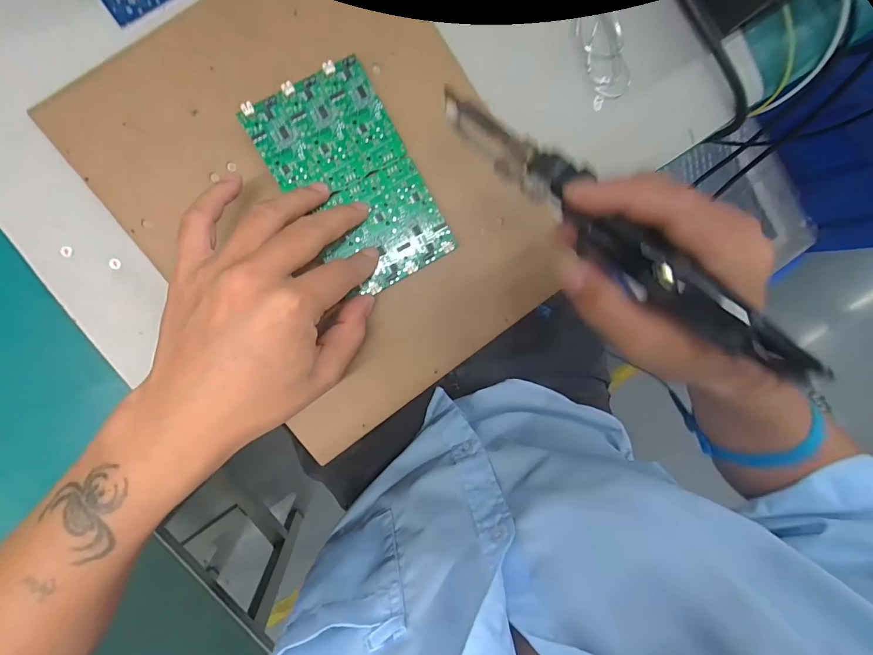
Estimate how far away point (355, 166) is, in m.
0.261
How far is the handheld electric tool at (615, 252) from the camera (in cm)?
19.1
